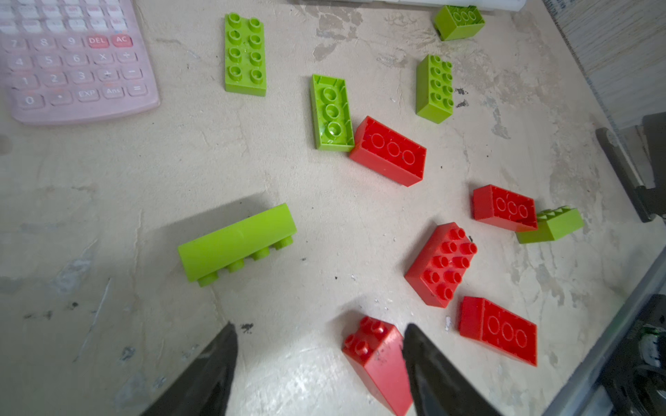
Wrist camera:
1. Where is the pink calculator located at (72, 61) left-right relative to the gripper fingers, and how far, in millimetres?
151 mm to the left
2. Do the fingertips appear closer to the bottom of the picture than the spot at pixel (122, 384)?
no
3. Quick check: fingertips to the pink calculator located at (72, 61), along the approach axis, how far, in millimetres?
105 mm
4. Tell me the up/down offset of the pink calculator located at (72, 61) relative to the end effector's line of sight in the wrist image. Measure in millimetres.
96 mm up
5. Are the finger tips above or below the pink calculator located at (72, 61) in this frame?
below
